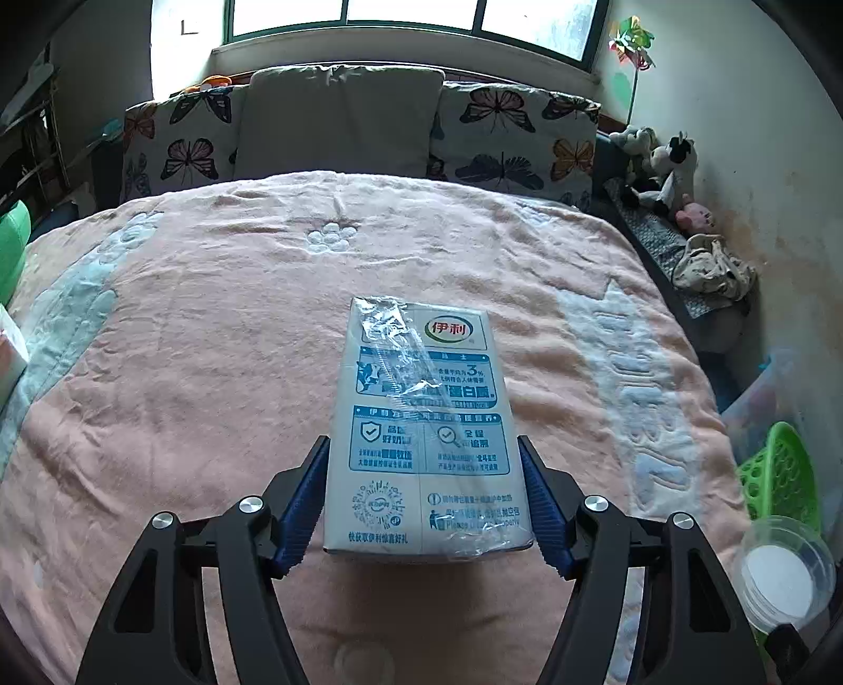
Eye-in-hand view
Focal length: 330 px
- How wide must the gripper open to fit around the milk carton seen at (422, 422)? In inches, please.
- 2.6 in.
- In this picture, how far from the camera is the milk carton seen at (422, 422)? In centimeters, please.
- 11.1 cm.
